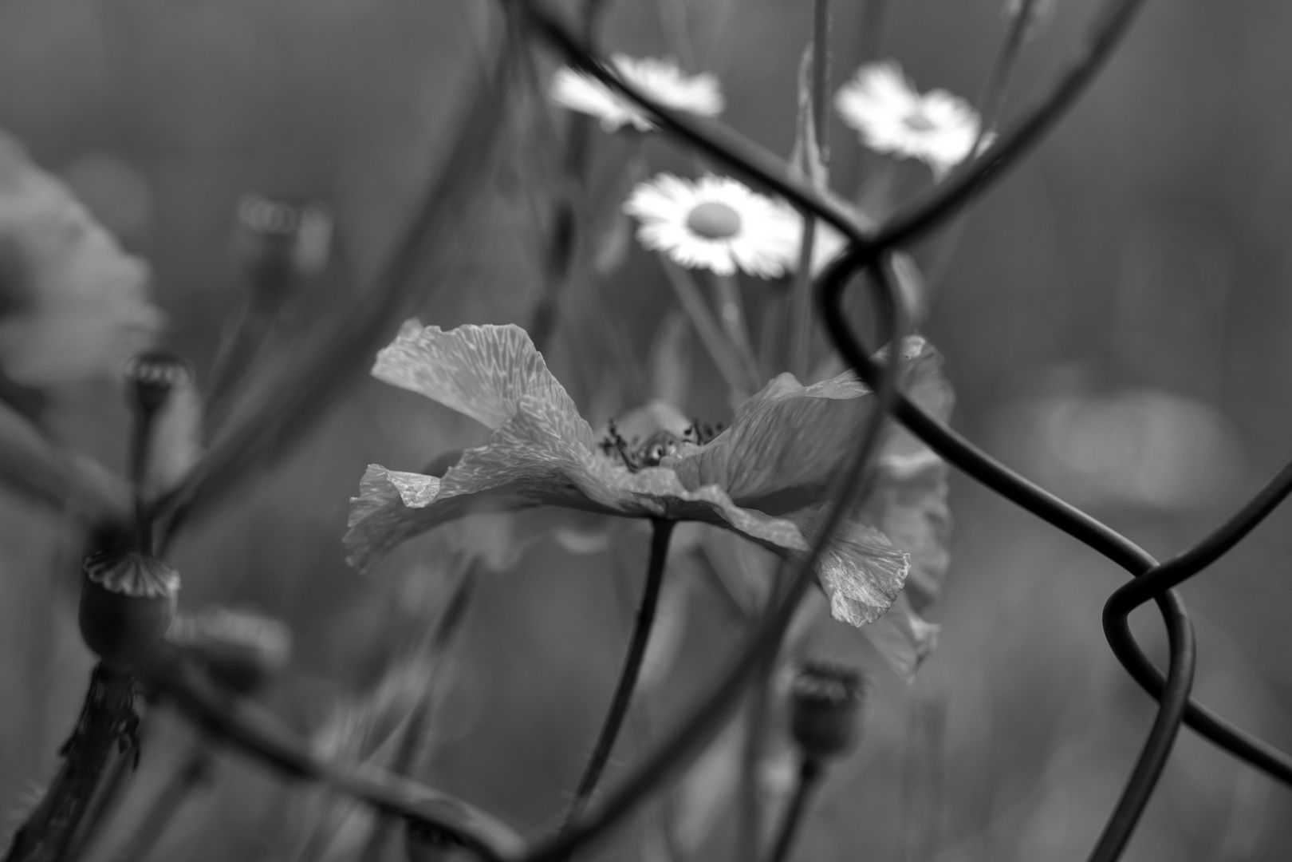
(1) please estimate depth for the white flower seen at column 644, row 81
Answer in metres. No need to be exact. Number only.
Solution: 0.28
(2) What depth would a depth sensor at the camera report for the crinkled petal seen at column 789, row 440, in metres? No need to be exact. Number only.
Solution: 0.24
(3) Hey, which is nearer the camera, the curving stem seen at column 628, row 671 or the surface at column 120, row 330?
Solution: curving stem seen at column 628, row 671
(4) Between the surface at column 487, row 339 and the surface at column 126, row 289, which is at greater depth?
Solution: surface at column 126, row 289
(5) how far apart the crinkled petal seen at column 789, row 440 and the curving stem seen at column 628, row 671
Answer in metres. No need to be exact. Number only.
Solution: 0.03
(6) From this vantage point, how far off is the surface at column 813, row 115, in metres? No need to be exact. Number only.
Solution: 0.25
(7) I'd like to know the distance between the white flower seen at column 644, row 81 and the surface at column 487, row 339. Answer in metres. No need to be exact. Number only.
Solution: 0.07
